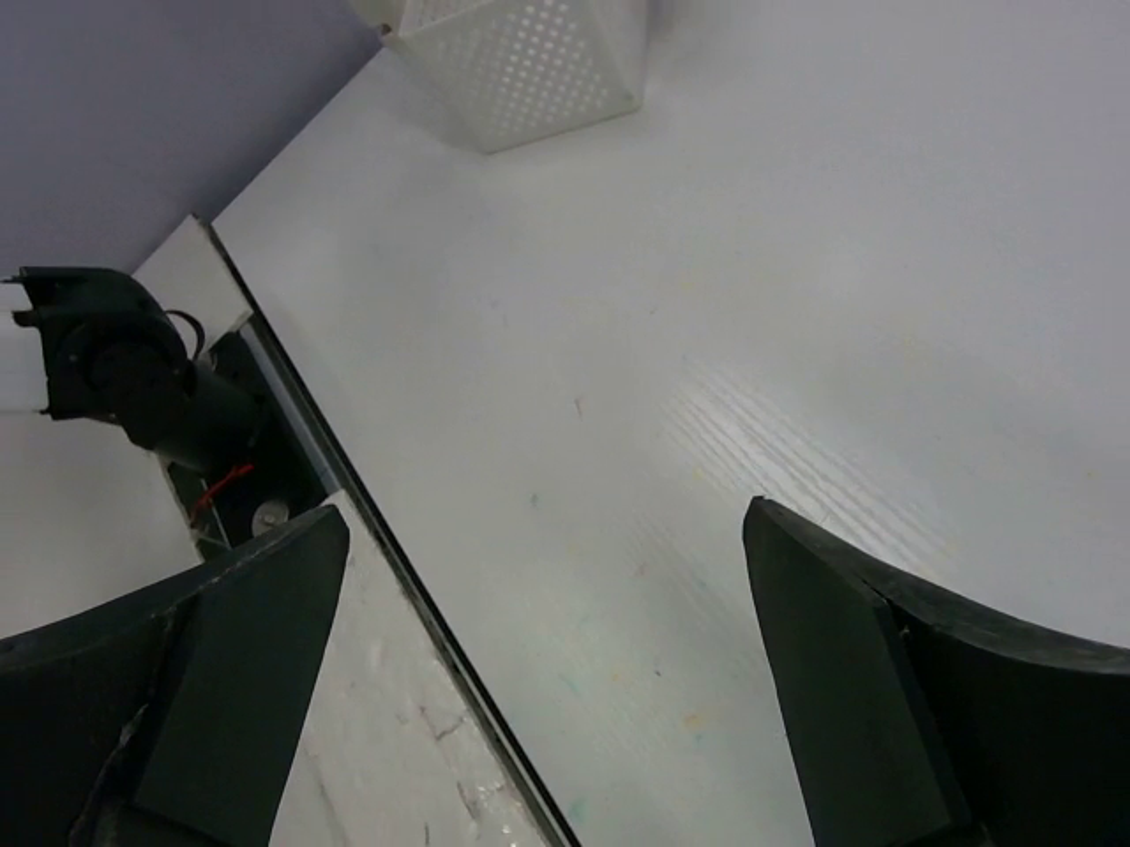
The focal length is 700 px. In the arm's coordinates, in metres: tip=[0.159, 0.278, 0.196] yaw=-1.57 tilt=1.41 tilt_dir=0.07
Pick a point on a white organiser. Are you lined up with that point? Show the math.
White organiser: at (527, 69)
Where the gripper would land, going straight down: (739, 663)
Offset right in the image ≈ -0.065 m
Offset up in the image ≈ 0.340 m
Image right, in the arm's axes = (cos(yaw), sin(yaw)) = (cos(-1.57), sin(-1.57)) = (0.001, -1.000)
Image up, in the arm's axes = (-sin(yaw), cos(yaw)) = (1.000, 0.001)
Move = offset right * image right + offset up * image up = -0.065 * (0.001, -1.000) + 0.340 * (1.000, 0.001) = (0.340, 0.065) m
New position = tip + move = (0.159, 0.278) + (0.340, 0.065) = (0.499, 0.343) m
Length of the move = sqrt(0.340^2 + 0.065^2) = 0.346 m
Lined up (within 0.02 m)? 0.346 >= 0.02, so no
